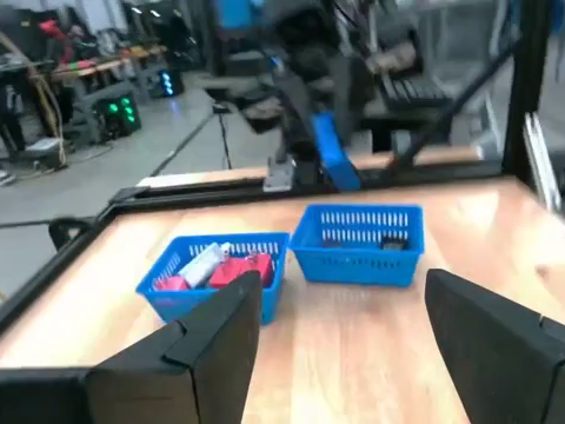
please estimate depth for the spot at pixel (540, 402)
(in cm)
5.9cm.

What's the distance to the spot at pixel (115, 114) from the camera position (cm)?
463.6cm.

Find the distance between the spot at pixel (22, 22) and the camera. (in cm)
393.5cm.

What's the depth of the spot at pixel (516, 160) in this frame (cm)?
62.0cm.

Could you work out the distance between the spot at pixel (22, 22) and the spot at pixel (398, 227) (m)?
4.775m.

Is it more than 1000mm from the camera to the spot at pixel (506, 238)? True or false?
False.

